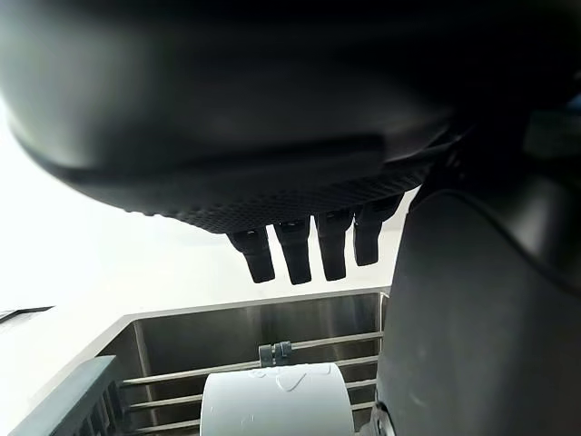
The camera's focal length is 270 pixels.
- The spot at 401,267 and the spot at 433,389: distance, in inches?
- about 1.3in
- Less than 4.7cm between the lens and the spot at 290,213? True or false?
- false
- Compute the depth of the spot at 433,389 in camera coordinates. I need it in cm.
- about 7.4cm
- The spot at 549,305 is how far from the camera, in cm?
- about 5.1cm
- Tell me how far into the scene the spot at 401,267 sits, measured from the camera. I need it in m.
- about 0.085m
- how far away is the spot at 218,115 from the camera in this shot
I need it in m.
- about 0.053m
